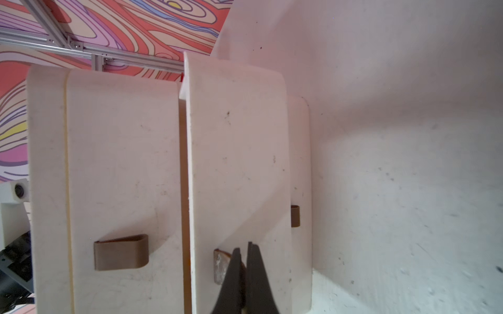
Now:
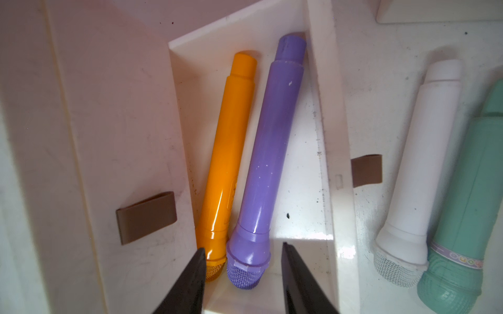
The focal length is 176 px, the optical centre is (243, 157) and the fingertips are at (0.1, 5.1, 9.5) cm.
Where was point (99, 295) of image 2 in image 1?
[68, 302]
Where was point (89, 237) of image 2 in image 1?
[68, 257]
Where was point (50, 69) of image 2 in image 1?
[61, 143]
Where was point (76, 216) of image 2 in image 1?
[60, 240]
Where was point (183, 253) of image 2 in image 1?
[163, 296]
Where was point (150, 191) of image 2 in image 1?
[131, 231]
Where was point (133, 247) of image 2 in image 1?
[106, 274]
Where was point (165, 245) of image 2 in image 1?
[141, 282]
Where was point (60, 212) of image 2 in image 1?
[49, 236]
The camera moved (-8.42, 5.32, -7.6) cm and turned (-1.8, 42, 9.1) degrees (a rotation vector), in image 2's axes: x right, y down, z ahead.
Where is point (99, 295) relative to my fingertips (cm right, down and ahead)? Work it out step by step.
Same point in image 1: (68, 302)
Lens distortion: small
Without the rotation = (68, 302) rotated by (1.8, -42, -9.1) degrees = (-1241, 1305)
Parallax in x = -1241 − 99 = -1340 px
Pixels from centre = -1241 − 243 = -1484 px
Depth = (focal length × move right − pixels from centre × move ahead) ÷ parallax = (176 × (-8.42) − (-1484) × (-7.6)) ÷ (-1340) = (-1481.92 − 11278.4) ÷ (-1340) = -12760.32 ÷ (-1340) = 9.5 cm
Right of the camera ≈ -7.9 cm
Down from the camera ≈ 7.0 cm
Offset = (right, down, depth) − fingertips = (-7.9, 7.0, 9.5) − (0.1, 5.1, 9.5) = (-8.0, 1.9, 0.0) cm
Between the fingers? no
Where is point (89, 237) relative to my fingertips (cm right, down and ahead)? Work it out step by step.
Same point in image 1: (68, 257)
Lens distortion: small
Without the rotation = (68, 257) rotated by (1.8, -42, -9.1) degrees = (-1530, 1154)
Parallax in x = -1530 − 89 = -1619 px
Pixels from centre = -1530 − 243 = -1773 px
Depth = (focal length × move right − pixels from centre × move ahead) ÷ parallax = (176 × (-8.42) − (-1773) × (-7.6)) ÷ (-1619) = (-1481.92 − 13474.8) ÷ (-1619) = -14956.72 ÷ (-1619) = 9.2 cm
Right of the camera ≈ -8.0 cm
Down from the camera ≈ 3.9 cm
Offset = (right, down, depth) − fingertips = (-8.0, 3.9, 9.2) − (0.1, 5.1, 9.5) = (-8.1, -1.2, -0.3) cm
Between the fingers? no
